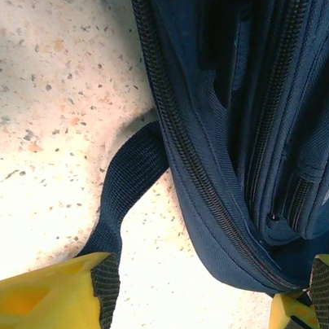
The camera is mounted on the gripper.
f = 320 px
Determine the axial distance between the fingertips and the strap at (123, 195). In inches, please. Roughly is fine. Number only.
2
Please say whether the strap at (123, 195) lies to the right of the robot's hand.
No
